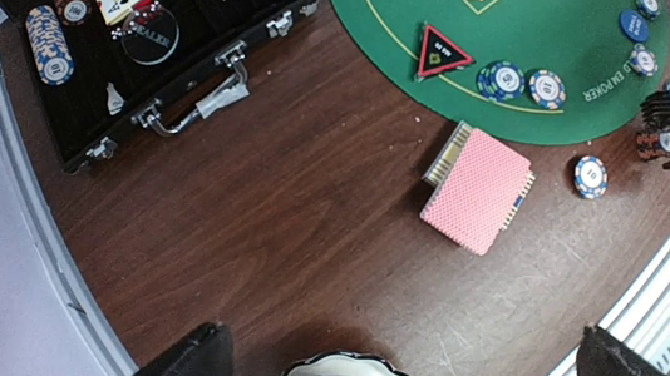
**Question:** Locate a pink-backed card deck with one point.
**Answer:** 477,189

